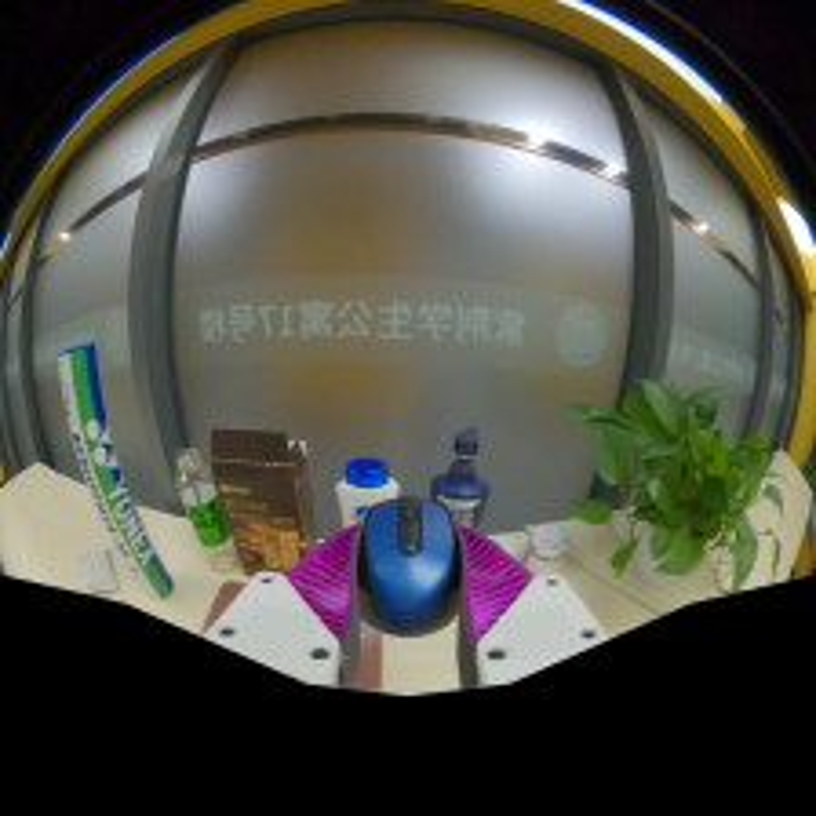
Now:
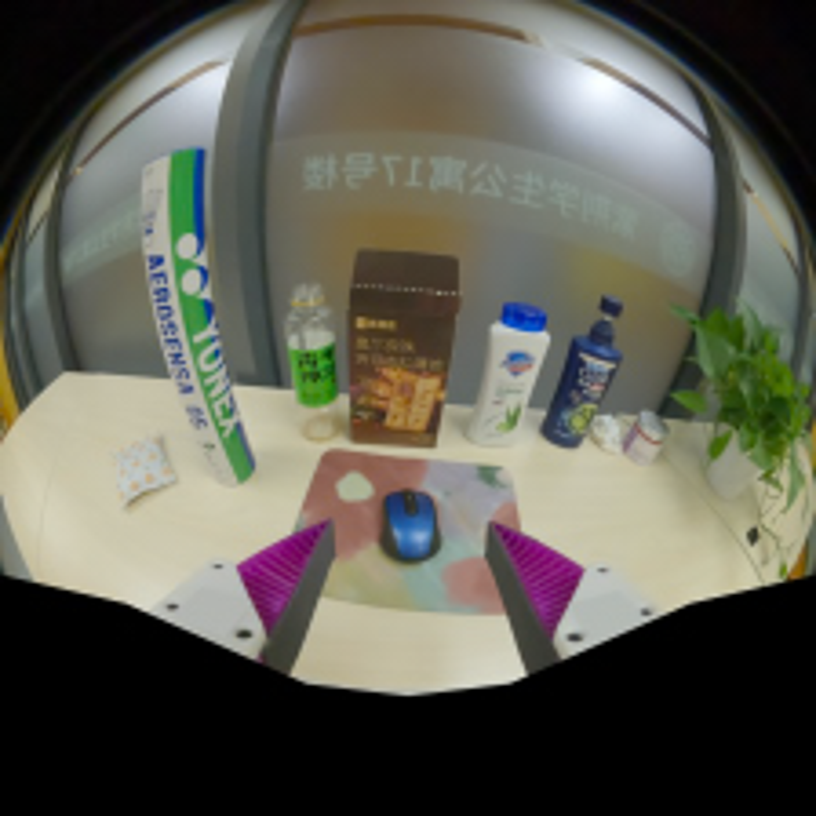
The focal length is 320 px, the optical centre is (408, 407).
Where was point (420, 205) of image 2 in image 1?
[295, 354]
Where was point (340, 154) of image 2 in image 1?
[226, 307]
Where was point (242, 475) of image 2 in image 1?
[162, 593]
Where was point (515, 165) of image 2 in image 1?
[380, 297]
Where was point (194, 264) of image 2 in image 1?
[100, 442]
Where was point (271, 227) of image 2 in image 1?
[179, 375]
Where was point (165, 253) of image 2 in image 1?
[80, 433]
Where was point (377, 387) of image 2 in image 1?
[250, 537]
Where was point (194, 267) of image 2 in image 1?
[100, 445]
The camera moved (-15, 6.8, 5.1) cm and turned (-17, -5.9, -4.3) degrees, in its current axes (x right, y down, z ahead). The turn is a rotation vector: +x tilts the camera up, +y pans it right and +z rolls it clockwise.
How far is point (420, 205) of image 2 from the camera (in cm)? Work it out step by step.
In image 1: (295, 354)
Lens distortion: too large to triangulate
Depth by eye ≈ 44.0 cm
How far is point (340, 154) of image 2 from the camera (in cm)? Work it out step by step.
In image 1: (226, 307)
Lens distortion: too large to triangulate
Depth by eye ≈ 38.4 cm
